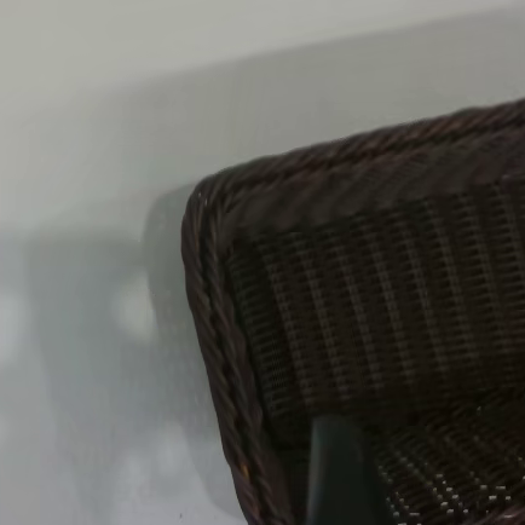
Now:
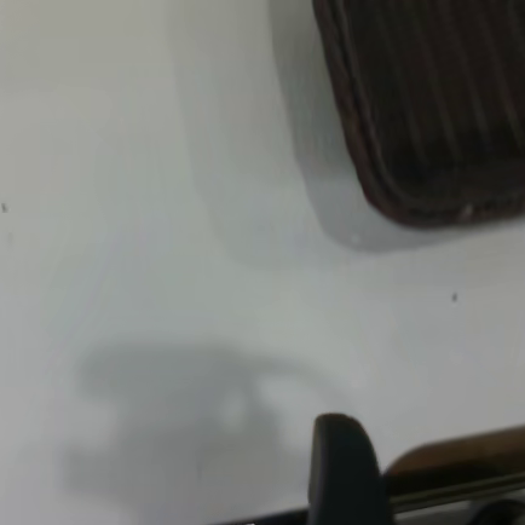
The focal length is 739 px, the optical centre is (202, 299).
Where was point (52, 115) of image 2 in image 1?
out of view
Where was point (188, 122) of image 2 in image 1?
[50, 379]
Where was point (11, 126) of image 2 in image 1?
out of view
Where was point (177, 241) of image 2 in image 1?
[38, 521]
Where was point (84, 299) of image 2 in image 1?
out of view
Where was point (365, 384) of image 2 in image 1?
out of view
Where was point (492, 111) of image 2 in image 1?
[383, 369]
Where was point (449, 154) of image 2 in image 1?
[338, 416]
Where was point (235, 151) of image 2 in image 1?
[106, 411]
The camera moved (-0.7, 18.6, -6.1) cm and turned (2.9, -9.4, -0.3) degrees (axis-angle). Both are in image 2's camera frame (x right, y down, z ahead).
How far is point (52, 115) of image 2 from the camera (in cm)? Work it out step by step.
Match in image 1: out of view, so can't triangulate
Depth ~ 49.5 cm
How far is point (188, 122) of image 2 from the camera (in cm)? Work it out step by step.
Match in image 1: (50, 379)
Lens distortion: small
With the camera's turn undone = (50, 379) rotated by (-2.9, 9.4, 0.3) degrees = (172, 415)
Parallax in y = 415 - 122 = 293 px
Pixels from centre = 415 - 299 = 116 px
Depth = (focal length * move down - pixels from centre * move ahead) / parallax = (739 * 18.6 - 116 * (-6.1)) / 293 = (13745.4 - (-707.6)) / 293 = 14453 / 293 = 49.3 cm
